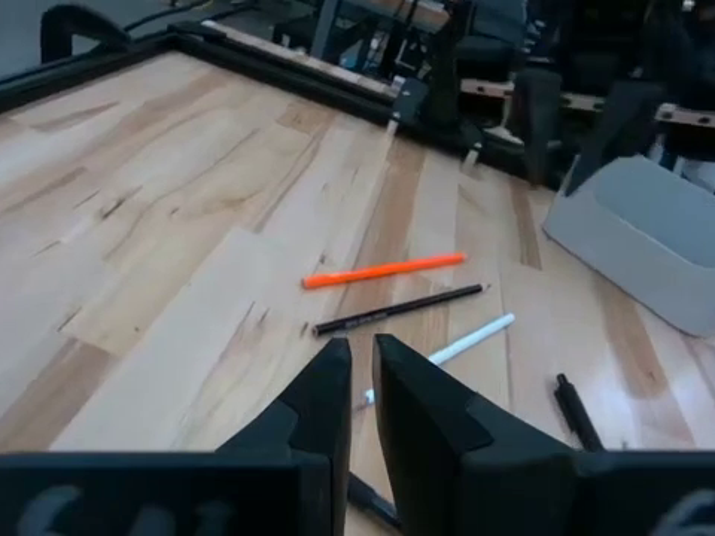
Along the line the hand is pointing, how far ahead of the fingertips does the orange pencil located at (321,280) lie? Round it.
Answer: 22cm
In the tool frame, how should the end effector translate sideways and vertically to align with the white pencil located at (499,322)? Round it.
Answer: Right: 13cm; down: 10cm
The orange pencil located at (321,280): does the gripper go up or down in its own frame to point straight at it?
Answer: Down
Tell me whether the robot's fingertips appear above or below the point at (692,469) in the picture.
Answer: Above
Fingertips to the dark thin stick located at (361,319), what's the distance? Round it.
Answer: 21cm
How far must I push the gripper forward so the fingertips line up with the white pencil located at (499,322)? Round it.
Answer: 23cm
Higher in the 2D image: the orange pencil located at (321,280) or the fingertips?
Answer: The orange pencil located at (321,280)
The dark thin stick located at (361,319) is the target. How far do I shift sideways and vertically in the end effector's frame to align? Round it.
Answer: Right: 2cm; down: 8cm
